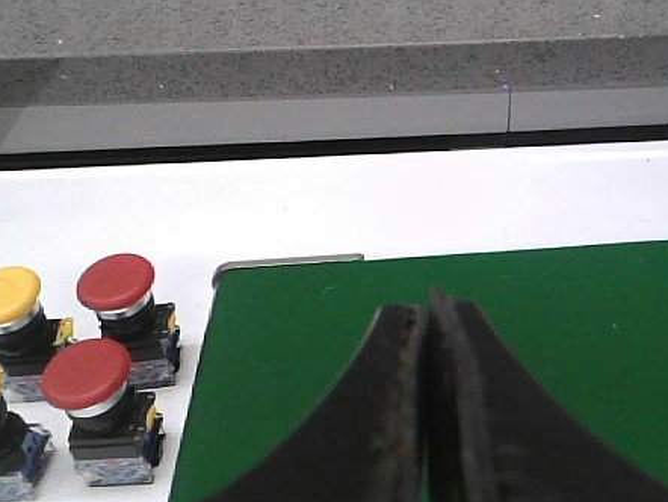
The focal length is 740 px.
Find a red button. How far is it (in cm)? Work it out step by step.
Pixel: (114, 283)
Opposite edges: (79, 282), (151, 282)
Apparent span = 151 - 79 = 72 px
Real span ≈ 3.6 cm
Depth = focal length * real span / apparent span = 740 * 3.6 / 72 = 37.0 cm
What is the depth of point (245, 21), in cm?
55.7
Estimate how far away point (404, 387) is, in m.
0.088
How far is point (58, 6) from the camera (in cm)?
58.4
